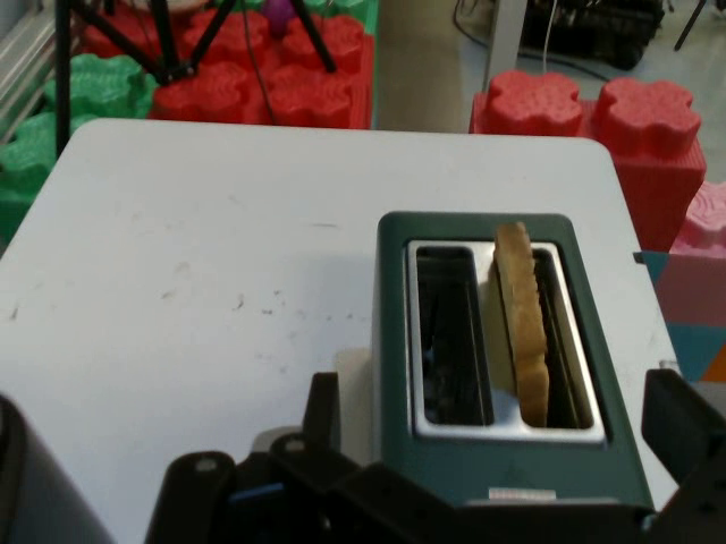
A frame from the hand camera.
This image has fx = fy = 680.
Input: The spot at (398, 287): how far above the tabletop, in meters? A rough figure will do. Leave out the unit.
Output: 0.16
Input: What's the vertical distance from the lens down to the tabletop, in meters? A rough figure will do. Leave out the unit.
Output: 0.45
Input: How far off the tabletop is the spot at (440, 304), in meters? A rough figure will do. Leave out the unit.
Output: 0.11
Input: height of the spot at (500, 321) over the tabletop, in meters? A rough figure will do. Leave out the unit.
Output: 0.16
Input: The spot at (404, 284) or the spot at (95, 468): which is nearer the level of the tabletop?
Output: spot at (95, 468)
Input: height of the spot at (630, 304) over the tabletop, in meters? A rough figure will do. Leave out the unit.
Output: 0.00
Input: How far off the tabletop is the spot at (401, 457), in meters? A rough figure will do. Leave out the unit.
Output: 0.16
